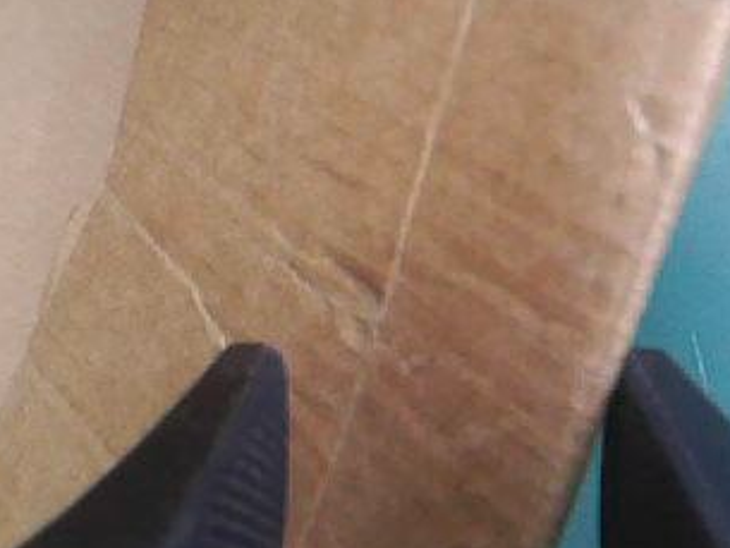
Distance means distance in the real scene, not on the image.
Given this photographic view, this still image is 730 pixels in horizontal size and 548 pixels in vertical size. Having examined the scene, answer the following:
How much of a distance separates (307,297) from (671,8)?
6.4 cm

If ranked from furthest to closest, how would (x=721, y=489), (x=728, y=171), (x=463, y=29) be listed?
(x=728, y=171) → (x=463, y=29) → (x=721, y=489)

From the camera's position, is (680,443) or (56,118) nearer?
(680,443)

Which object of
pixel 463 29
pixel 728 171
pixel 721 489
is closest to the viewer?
pixel 721 489

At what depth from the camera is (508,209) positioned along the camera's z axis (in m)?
0.122

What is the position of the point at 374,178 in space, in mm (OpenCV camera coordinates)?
(1, -11, 142)

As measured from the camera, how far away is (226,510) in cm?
9.6

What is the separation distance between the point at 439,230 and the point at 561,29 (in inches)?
1.05

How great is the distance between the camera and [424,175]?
5.27 inches

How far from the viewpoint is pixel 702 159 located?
211 millimetres

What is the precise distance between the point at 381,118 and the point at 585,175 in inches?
1.41

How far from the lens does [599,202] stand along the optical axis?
112 mm

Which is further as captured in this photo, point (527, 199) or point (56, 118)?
point (56, 118)

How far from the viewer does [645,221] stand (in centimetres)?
10.8

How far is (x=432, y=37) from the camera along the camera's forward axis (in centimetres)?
13.5

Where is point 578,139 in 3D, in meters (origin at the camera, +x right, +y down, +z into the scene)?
(0.021, -0.013, 0.115)

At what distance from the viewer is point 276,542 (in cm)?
12.1

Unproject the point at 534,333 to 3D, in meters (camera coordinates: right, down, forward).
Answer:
(0.017, 0.006, 0.118)

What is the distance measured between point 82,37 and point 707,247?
124 mm

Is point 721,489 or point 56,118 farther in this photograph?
point 56,118

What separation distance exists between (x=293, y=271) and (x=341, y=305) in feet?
0.042

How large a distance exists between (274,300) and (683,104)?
0.229 ft

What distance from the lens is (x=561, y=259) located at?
11.6 centimetres
